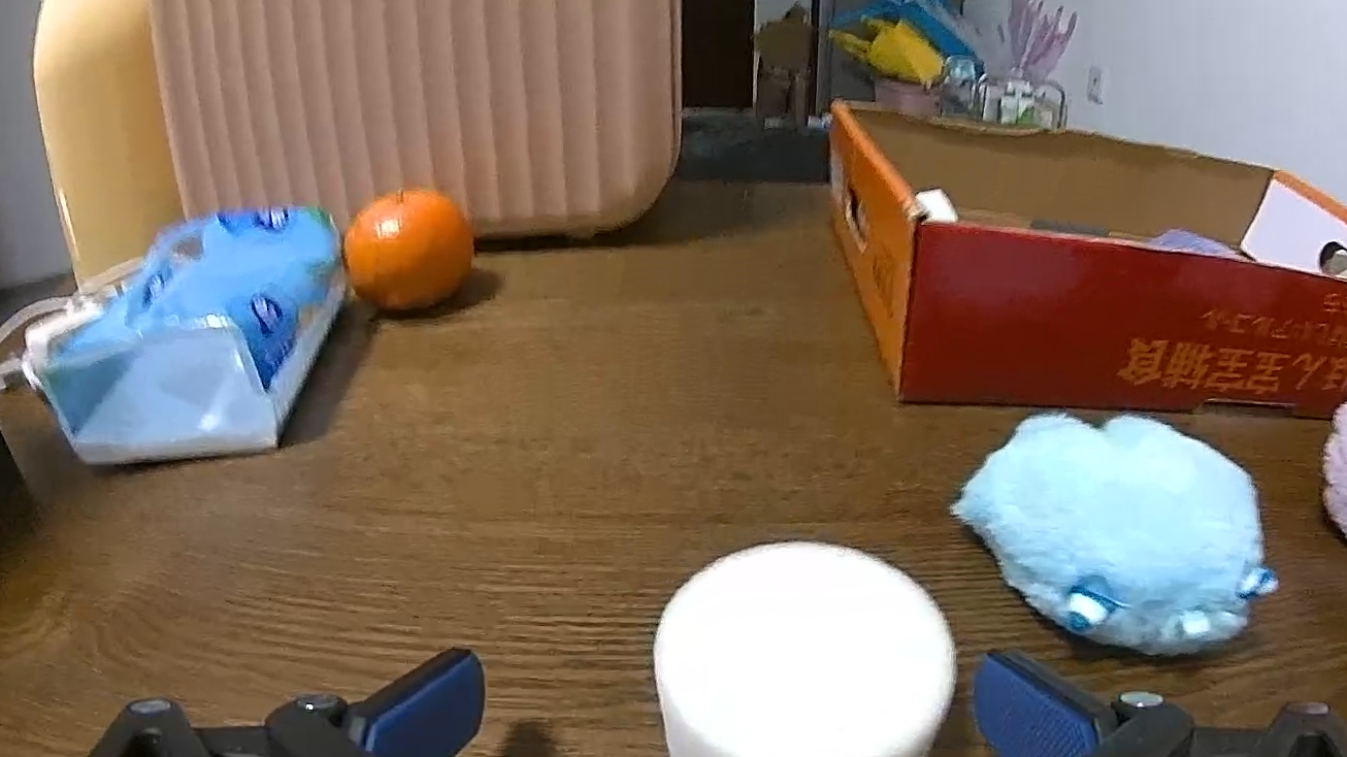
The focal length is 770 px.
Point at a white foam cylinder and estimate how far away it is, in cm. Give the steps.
Pixel: (803, 686)
Edge pixels: (661, 708), (956, 675)
Span in the image = √((956 − 661)² + (708 − 675)²) = 297 px
Actual span ≈ 5.6 cm
Depth = focal length × actual span / span in the image = 770 × 5.6 / 297 = 14.5 cm
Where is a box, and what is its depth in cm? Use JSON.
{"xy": [1128, 335], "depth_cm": 25.2}
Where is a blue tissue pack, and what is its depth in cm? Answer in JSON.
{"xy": [190, 335], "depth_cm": 21.6}
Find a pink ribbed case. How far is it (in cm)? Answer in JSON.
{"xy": [417, 26], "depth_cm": 31.4}
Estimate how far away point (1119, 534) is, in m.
0.168
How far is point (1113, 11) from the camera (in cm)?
138.2
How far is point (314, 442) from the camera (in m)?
0.252
